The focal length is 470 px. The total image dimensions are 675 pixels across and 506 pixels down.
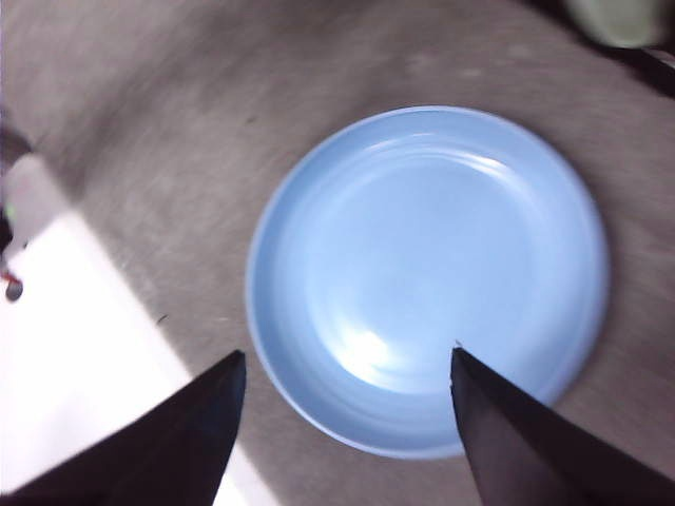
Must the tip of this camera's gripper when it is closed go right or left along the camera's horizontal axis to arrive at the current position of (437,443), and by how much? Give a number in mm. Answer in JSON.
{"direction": "right", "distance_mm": 46}

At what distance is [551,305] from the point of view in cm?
25.1

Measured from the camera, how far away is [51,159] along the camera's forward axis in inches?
16.44

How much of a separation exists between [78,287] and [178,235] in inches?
3.80

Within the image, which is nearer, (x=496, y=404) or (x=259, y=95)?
(x=496, y=404)

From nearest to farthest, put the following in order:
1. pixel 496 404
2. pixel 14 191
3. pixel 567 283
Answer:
pixel 496 404 < pixel 567 283 < pixel 14 191

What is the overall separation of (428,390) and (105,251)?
0.887 ft

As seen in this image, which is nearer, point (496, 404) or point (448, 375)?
point (496, 404)

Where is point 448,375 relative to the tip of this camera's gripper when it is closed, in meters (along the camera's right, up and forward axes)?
(0.056, -0.039, 0.140)

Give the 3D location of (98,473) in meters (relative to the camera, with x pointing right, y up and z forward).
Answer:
(-0.037, -0.033, 0.071)

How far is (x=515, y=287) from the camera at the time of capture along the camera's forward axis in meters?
0.262

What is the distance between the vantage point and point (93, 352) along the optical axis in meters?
0.358

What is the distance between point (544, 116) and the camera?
0.286 m

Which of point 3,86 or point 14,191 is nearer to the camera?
point 14,191

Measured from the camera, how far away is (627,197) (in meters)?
0.262

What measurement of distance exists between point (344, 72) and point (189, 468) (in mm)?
302

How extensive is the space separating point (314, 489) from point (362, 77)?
0.269 metres

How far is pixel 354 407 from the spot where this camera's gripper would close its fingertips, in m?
0.160

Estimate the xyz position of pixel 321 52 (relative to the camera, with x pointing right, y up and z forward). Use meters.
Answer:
(-0.018, 0.146, 0.349)

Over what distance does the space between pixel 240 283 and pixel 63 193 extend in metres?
0.195

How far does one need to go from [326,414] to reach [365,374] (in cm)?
3.2

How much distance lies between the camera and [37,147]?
1.400 ft

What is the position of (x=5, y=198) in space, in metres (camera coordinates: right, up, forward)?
(-0.302, 0.047, 0.424)

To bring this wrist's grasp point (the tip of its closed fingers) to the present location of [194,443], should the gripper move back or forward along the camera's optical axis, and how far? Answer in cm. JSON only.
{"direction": "back", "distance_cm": 3.3}

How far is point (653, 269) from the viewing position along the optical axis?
0.822 feet

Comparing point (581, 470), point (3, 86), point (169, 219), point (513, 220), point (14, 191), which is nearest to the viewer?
point (581, 470)

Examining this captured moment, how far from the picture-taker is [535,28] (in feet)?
0.981
